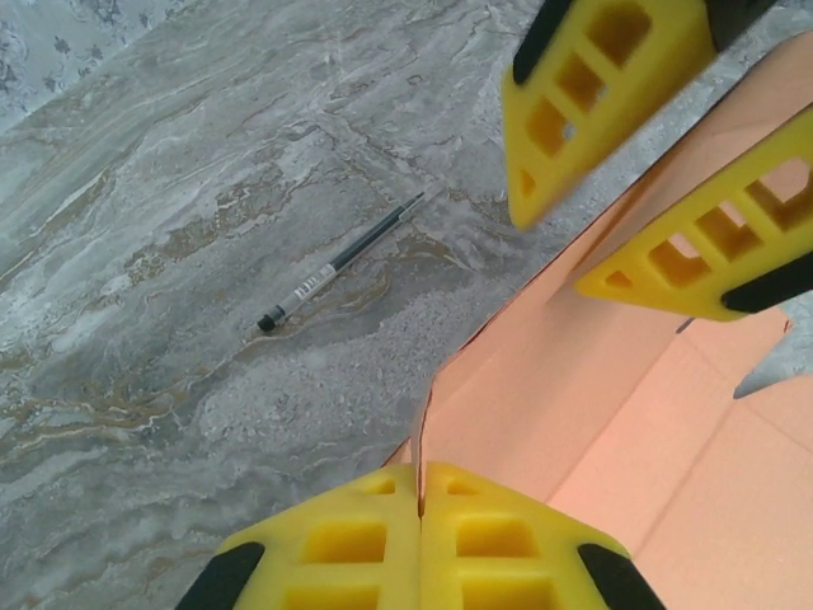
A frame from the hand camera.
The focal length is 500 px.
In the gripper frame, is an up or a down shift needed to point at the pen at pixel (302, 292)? Move the gripper down.
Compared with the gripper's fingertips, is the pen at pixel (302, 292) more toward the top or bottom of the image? The pen at pixel (302, 292) is closer to the top edge than the gripper's fingertips.
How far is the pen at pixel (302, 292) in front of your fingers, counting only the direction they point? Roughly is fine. Around 18 centimeters forward.
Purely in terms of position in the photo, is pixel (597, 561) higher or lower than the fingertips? Pixel (597, 561) is lower in the photo.
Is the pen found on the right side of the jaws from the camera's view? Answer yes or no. No.
